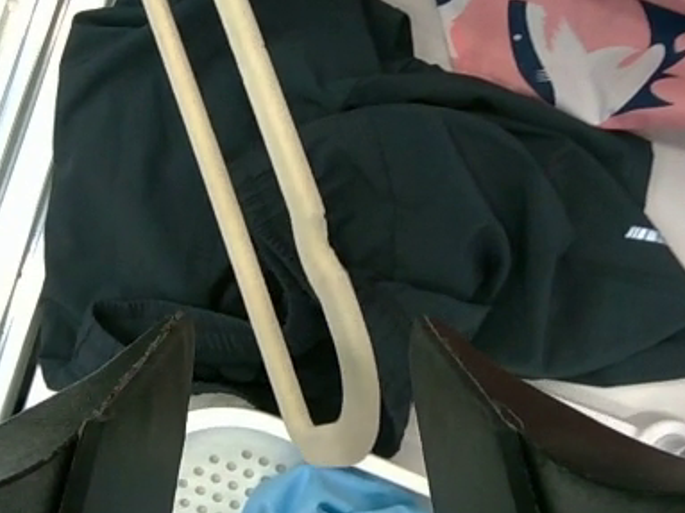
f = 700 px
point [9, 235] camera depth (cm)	43.2
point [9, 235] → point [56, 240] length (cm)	3.7
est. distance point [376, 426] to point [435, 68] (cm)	33.7
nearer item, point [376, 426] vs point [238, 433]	point [376, 426]
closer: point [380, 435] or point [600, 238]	point [380, 435]
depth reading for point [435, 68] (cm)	45.1
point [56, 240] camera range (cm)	42.1
